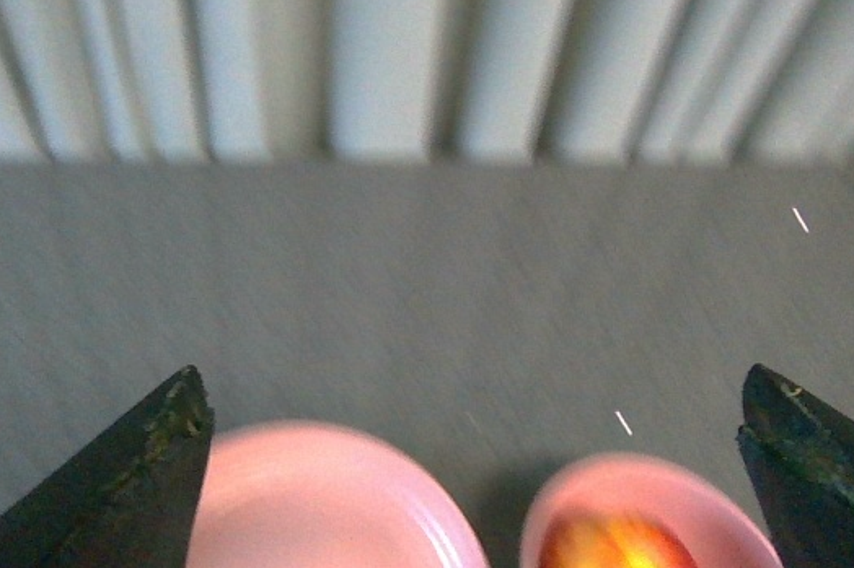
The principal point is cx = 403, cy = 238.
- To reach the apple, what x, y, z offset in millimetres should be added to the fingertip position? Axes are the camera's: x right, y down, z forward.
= 85, 129, 194
